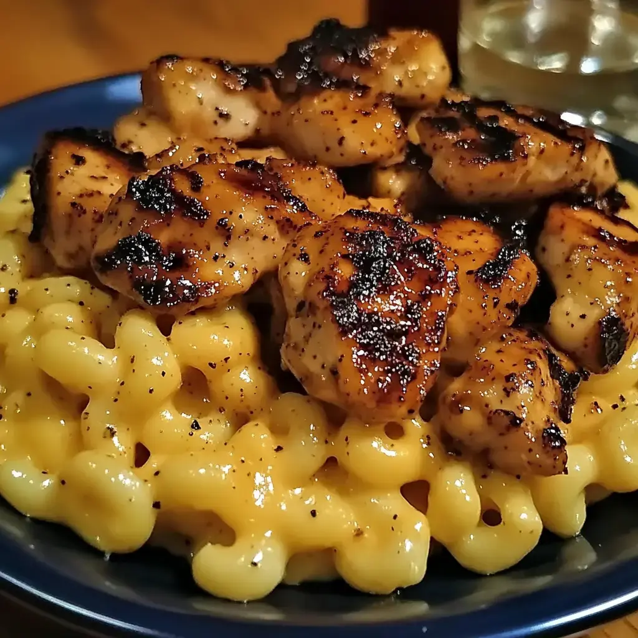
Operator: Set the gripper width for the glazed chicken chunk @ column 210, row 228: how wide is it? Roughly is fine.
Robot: around 31 mm
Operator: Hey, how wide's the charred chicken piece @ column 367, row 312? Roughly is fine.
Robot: around 35 mm
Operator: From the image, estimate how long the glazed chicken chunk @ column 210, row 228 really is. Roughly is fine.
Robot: around 59 mm
